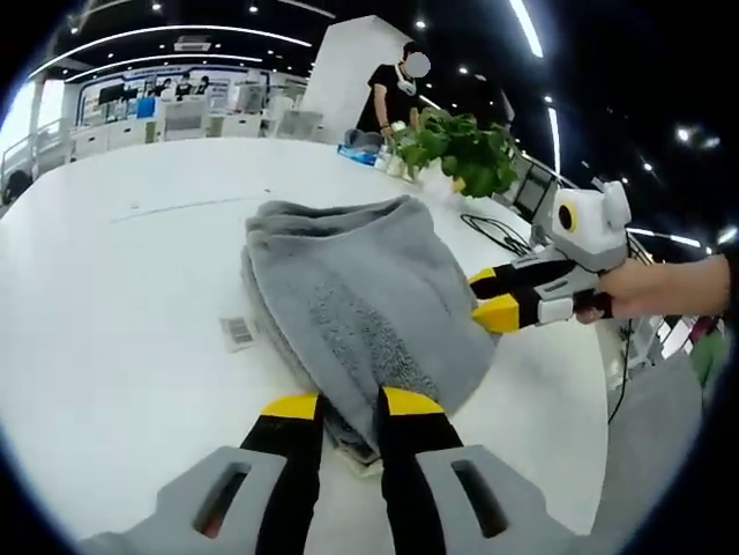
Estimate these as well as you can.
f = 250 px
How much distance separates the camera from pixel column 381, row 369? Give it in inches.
5
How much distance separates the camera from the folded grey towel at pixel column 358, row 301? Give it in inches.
5
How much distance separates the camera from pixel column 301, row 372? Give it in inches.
5
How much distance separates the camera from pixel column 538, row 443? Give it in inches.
5
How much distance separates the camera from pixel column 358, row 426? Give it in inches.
4
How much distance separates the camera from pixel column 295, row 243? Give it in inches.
6
